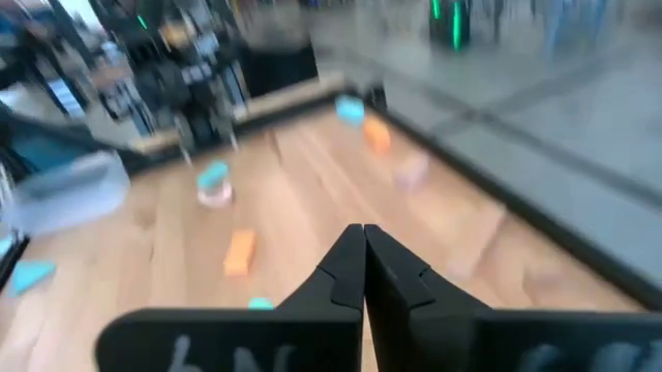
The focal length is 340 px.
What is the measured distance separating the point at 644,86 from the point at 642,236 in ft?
4.763

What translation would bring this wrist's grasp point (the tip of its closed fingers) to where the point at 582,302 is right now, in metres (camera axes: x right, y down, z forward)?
(0.239, 0.095, 0.220)

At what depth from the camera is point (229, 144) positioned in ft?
2.450

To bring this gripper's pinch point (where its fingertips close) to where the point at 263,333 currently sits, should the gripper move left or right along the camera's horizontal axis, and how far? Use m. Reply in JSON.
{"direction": "left", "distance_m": 0.018}

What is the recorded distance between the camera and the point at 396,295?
0.216 feet

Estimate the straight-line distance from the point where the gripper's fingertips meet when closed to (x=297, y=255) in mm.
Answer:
357

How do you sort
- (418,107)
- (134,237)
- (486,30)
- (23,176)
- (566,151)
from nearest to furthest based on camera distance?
(134,237)
(23,176)
(566,151)
(418,107)
(486,30)

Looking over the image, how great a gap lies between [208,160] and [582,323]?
734 millimetres

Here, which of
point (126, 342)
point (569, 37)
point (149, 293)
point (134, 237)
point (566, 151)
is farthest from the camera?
point (569, 37)

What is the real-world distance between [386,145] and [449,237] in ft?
0.811

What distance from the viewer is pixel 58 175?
0.672 m

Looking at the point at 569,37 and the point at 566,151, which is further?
the point at 569,37

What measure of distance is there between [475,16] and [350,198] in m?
3.894

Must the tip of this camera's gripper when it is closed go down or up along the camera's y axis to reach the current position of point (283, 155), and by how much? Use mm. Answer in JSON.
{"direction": "up", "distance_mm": 81}

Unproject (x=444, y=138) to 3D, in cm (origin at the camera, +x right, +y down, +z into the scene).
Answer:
(74.6, -31.8, 220.4)

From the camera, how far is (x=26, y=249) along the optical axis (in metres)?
0.587

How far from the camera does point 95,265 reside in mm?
521

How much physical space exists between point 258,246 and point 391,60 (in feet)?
10.803

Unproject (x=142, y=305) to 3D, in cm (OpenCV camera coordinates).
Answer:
(-24.9, 15.6, 44.0)

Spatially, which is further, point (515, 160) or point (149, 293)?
point (515, 160)

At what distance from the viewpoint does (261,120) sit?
31.12 inches

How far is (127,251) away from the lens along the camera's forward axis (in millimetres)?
530

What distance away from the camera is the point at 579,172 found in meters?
1.766

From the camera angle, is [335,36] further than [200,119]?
Yes

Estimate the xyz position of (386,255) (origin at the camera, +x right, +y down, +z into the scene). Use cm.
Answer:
(1.3, 1.6, 8.0)

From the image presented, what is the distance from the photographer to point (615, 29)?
295.5cm

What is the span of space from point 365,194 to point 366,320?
222 mm
